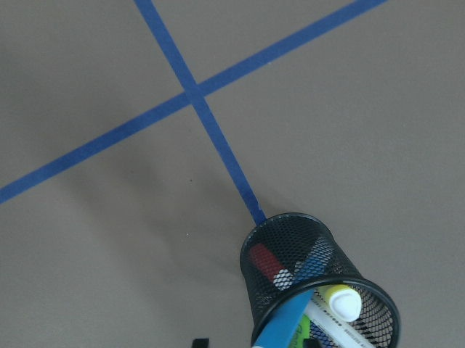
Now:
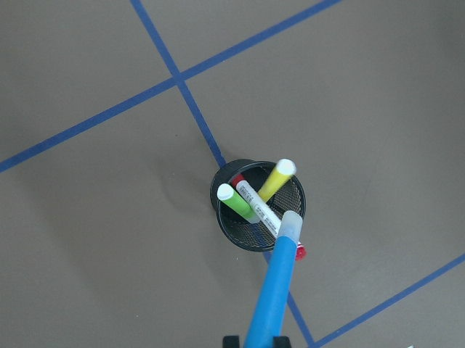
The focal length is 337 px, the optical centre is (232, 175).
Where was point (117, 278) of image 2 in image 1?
out of view
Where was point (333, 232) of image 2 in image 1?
[412, 303]
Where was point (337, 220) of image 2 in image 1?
[420, 289]
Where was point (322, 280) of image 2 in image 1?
out of view
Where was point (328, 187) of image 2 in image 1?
[414, 247]
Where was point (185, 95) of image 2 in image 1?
[205, 119]
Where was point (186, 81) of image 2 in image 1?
[206, 97]
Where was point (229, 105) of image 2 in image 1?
[273, 133]
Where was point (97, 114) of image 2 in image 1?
[69, 151]
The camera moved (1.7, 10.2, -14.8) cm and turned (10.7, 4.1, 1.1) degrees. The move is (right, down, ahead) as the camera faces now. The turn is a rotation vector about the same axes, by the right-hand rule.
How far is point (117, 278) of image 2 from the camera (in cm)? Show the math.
In image 1: out of view, so can't triangulate
Depth ≈ 41.4 cm
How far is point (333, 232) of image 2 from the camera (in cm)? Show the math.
In image 1: (412, 303)
Lens distortion: small
With the camera's turn undone = (412, 303) rotated by (-10.7, -4.1, -1.1) degrees = (400, 371)
Disparity in y = 371 − 232 = 139 px
Pixels from centre = 371 − 175 = 196 px
Depth = (focal length × move down − pixels from centre × move ahead) / disparity = (337 × 10.2 − 196 × (-14.8)) / 139 = (3437.4 − (-2900.8)) / 139 = 6338.2 / 139 = 45.6 cm
